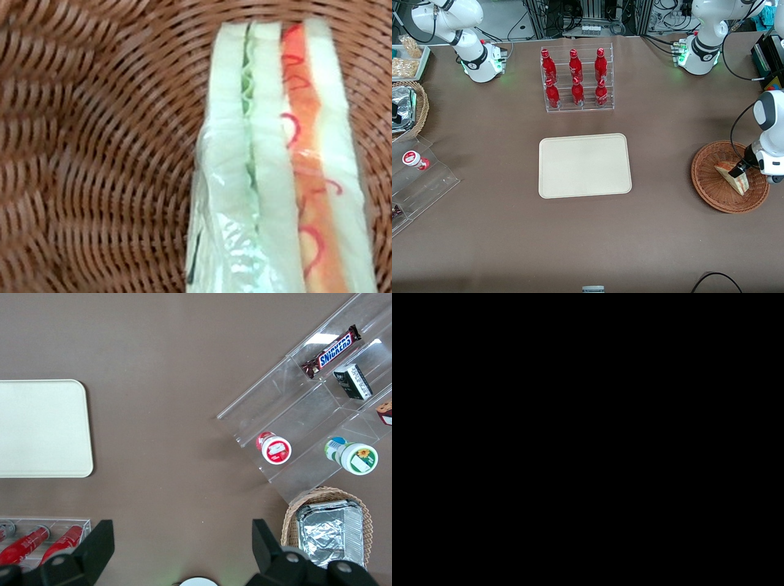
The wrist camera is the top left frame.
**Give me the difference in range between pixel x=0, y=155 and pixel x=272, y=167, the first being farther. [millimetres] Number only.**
75

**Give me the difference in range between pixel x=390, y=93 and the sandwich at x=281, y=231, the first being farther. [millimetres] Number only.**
82

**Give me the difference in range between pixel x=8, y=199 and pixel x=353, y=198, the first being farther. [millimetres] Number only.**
91

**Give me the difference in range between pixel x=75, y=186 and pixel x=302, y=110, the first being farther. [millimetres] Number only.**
76

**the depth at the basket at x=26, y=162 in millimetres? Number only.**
256

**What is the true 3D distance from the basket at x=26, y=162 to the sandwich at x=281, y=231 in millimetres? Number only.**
144

